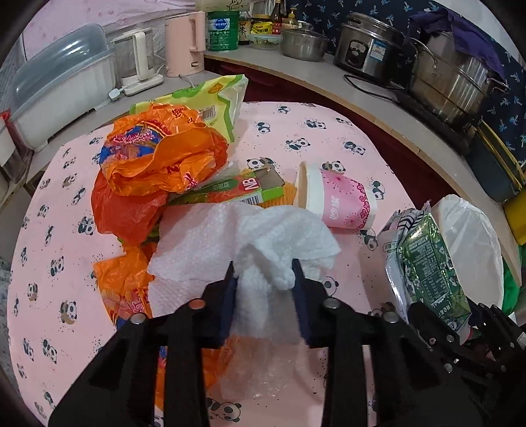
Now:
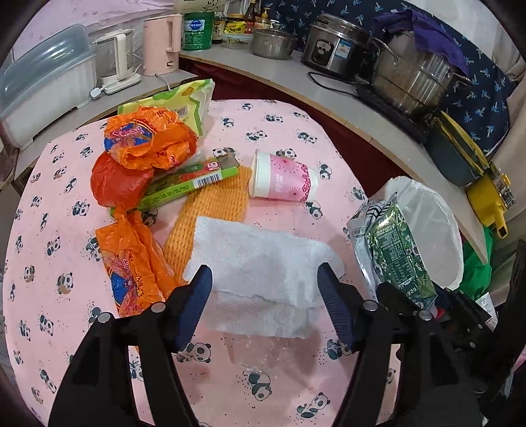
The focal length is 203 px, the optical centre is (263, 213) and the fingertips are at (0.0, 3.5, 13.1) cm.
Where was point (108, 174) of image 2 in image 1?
[107, 196]
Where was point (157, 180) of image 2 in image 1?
[177, 198]
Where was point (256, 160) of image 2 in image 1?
[305, 177]
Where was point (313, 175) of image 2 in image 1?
[370, 196]
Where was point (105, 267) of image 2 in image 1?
[107, 310]
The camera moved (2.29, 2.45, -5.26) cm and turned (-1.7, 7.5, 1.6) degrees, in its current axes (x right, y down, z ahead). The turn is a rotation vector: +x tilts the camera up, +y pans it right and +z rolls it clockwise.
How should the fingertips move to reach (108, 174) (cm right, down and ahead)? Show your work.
Match in image 1: (107, 196)
Lens distortion: too large to triangulate
Depth by eye ≈ 14.8 cm
Right of the camera ≈ -14.7 cm
Down from the camera ≈ -3.6 cm
From the fingertips = (right, down, depth) - fingertips = (-14.7, -3.6, 14.8) - (0.0, 3.5, 13.1) = (-14.7, -7.1, 1.7) cm
Would the fingertips close on that exact spot? no
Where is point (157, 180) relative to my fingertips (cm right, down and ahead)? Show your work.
Match in image 1: (177, 198)
Lens distortion: too large to triangulate
Depth by eye ≈ 22.0 cm
Right of the camera ≈ -12.9 cm
Down from the camera ≈ -4.0 cm
From the fingertips = (right, down, depth) - fingertips = (-12.9, -4.0, 22.0) - (0.0, 3.5, 13.1) = (-12.9, -7.5, 8.9) cm
Would the fingertips close on that exact spot? no
